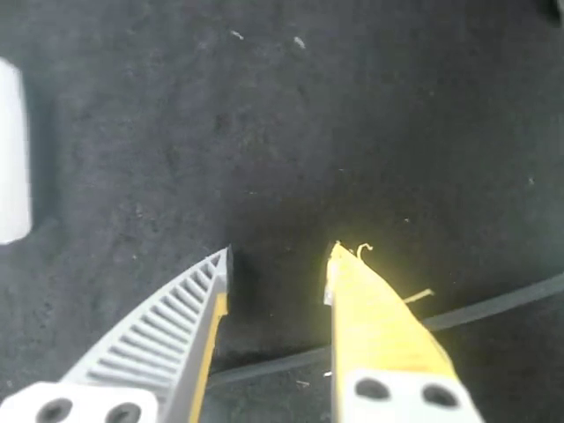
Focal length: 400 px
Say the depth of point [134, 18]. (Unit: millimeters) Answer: 122 millimeters
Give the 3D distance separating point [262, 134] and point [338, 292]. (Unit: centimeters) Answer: 5.4 centimeters
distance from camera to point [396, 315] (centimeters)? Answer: 9.2 centimeters
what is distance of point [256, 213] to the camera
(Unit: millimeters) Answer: 127 millimeters
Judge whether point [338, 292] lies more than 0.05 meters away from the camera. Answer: yes
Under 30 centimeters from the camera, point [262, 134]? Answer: yes
